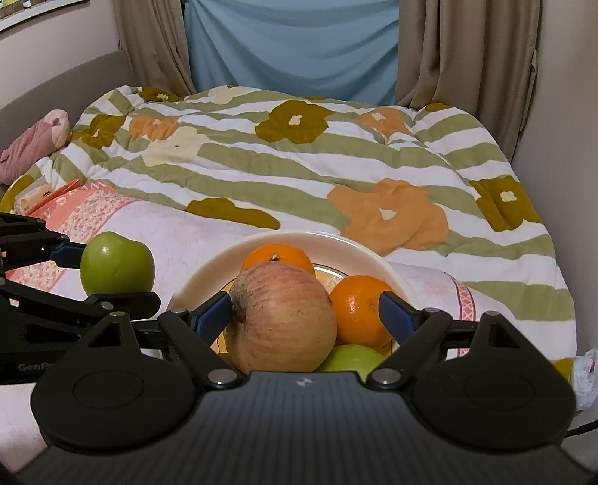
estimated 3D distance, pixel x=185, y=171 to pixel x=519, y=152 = 54 in
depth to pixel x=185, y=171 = 30 in
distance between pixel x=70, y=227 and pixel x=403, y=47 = 48 in
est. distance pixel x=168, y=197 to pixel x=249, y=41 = 41 in
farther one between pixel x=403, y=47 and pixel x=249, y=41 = Pixel x=249, y=41
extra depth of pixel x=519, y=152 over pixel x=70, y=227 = 25 in
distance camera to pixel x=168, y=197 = 27 in
